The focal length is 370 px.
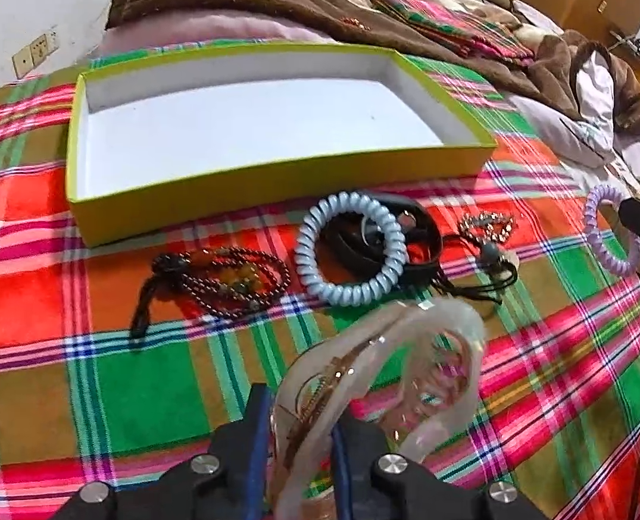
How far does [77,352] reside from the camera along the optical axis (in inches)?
5.06

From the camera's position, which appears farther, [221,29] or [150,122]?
[221,29]

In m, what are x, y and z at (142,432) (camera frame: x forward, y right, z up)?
(0.120, -0.069, -0.067)

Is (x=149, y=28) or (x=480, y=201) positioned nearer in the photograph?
(x=480, y=201)

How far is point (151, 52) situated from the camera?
283mm

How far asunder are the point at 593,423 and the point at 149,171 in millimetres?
314

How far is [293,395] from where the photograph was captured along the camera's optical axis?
0.101 m

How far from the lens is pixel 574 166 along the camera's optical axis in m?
0.604

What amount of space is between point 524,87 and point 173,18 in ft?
1.947

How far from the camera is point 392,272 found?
0.167 m

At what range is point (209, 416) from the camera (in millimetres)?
131

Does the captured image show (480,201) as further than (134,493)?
Yes

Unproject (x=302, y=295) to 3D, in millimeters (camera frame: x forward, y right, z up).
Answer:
(172, -8, -17)

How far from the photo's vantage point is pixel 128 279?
0.509ft

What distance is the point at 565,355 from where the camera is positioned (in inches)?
7.46

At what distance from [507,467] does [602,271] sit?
0.704ft

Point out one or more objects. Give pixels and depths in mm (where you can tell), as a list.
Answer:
- small metal chain (487, 226)
- yellow box (254, 187): 180 mm
- plaid cloth (16, 307): 129 mm
- pale blue spiral hair tie (349, 255)
- dark bead bracelet (224, 280)
- black band (415, 235)

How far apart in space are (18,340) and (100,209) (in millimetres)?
73
